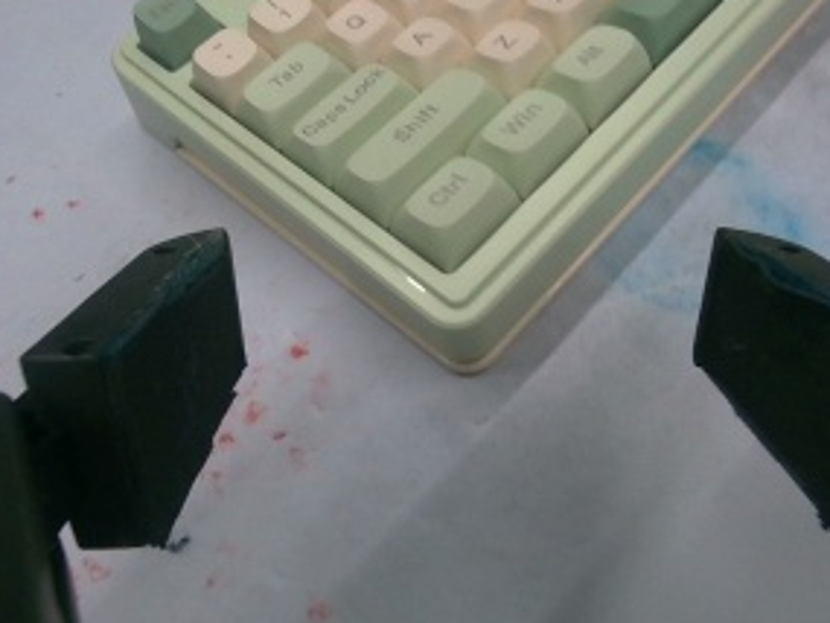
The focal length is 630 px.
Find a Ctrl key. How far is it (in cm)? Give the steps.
Pixel: (461, 205)
Opposite edges: (417, 249), (493, 172)
Span in the image = sqrt((493 - 417)**2 + (249 - 172)**2) = 108 px
True span ~ 2.2 cm
Distance from the camera = focal length * true span / span in the image = 630 * 2.2 / 108 = 12.8 cm
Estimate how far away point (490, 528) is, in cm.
12.4
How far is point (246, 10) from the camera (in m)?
0.177
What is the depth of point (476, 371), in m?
0.139
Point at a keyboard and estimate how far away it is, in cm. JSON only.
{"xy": [444, 112], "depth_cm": 14.0}
